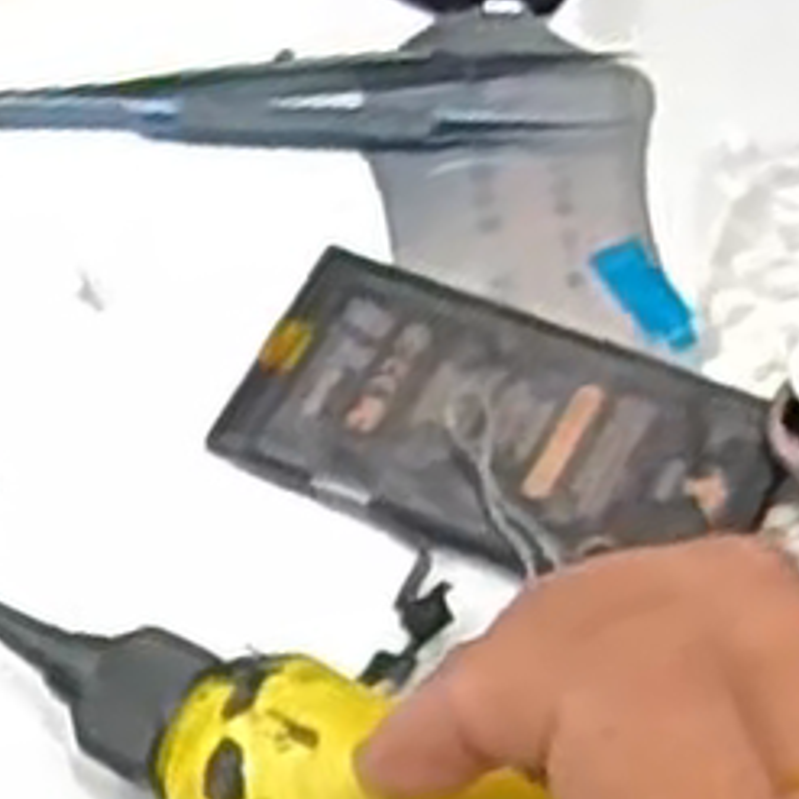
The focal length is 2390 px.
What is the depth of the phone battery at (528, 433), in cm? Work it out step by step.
Edges: (258, 352), (758, 528)
Physical span ≈ 8.6 cm
Span in the image = sqrt((758 - 258)^2 + (528 - 352)^2) = 530 px
Distance from the camera = focal length * physical span / span in the image = 2390 * 8.6 / 530 = 38.8 cm
